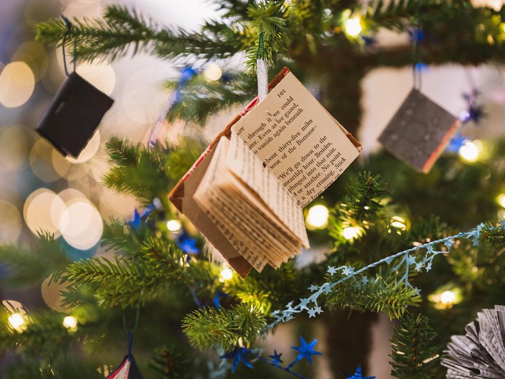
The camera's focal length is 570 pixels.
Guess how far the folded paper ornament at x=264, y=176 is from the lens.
roughly 237 mm

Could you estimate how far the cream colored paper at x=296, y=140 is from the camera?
roughly 249 mm

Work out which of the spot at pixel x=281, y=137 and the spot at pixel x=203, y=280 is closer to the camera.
the spot at pixel x=281, y=137

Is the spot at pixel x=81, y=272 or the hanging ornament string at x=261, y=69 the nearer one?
the hanging ornament string at x=261, y=69

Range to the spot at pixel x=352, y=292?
roughly 268 mm

